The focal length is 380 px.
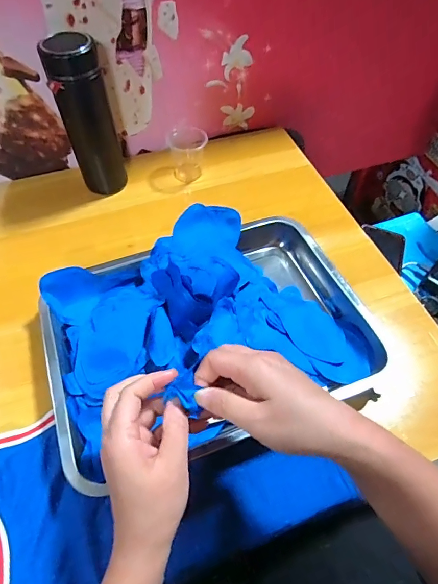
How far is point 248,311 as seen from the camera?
45.7 centimetres

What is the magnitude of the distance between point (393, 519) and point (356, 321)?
0.755 feet

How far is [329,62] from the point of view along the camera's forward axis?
123.5 centimetres

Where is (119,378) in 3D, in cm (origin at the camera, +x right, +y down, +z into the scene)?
(-10.4, 8.9, 39.9)

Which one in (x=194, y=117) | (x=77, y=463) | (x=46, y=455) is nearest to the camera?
(x=77, y=463)

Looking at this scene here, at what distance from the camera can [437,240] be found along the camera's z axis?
2.434 feet

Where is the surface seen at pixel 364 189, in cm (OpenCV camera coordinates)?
(51.6, -36.4, 136.2)

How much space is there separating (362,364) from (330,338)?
4.7 centimetres

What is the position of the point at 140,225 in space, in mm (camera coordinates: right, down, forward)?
(-130, -110, 638)

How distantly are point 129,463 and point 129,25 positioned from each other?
2.010 ft

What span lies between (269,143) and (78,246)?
0.444 m

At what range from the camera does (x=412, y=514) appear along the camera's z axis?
0.257m

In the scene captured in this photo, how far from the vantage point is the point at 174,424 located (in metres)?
0.287

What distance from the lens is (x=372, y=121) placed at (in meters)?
1.231

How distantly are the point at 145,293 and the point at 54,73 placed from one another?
1.072 ft

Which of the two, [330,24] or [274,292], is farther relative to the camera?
[330,24]

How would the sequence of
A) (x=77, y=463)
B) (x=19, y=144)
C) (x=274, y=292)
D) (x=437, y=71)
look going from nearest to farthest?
(x=77, y=463) → (x=274, y=292) → (x=19, y=144) → (x=437, y=71)

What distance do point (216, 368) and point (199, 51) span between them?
587 millimetres

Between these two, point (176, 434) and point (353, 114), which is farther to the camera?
point (353, 114)

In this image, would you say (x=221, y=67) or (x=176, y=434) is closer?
(x=176, y=434)

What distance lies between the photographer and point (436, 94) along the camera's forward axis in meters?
1.074

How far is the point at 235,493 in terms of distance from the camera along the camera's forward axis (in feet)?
1.239

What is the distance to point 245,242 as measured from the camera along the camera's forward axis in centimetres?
58.3
